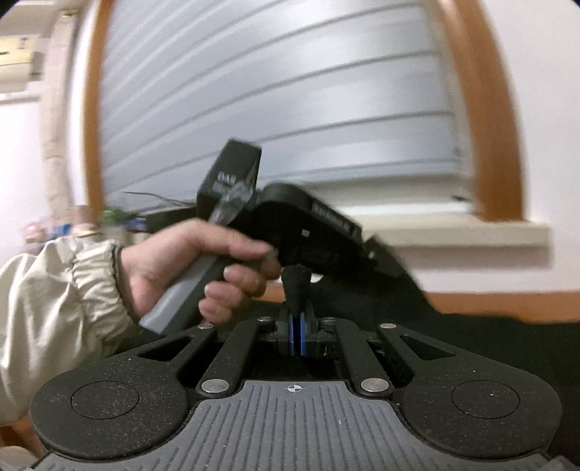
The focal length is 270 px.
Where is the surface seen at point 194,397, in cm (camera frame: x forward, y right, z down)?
(5.8, -2.6, 3.9)

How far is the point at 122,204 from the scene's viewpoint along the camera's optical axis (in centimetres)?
91.2

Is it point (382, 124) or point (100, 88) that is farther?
point (100, 88)

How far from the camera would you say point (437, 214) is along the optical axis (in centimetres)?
41.8

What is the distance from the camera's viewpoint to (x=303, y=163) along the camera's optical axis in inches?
20.37

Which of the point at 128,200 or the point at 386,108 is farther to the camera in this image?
the point at 128,200

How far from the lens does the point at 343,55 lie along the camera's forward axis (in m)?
0.418

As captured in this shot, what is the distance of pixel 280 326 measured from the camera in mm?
105

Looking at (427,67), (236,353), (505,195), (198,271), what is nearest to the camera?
(236,353)

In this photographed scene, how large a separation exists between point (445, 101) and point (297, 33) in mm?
328

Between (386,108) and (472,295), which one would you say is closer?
(472,295)

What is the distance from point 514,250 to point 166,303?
0.454 m

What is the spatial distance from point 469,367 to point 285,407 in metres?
0.053

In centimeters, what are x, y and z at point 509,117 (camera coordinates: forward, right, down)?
(26.2, 29.7, -17.5)

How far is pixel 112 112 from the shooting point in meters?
0.857

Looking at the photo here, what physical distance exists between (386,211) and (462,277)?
186 mm

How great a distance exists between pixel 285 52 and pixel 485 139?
0.421 m

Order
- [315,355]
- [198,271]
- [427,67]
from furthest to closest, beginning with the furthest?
[427,67] > [198,271] > [315,355]

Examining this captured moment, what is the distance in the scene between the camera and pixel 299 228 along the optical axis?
0.207 metres

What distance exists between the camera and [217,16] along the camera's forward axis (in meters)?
0.518

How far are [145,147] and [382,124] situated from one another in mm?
736

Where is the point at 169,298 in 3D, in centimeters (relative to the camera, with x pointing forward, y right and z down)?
(19.4, -9.9, 4.3)

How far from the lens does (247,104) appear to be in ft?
1.795
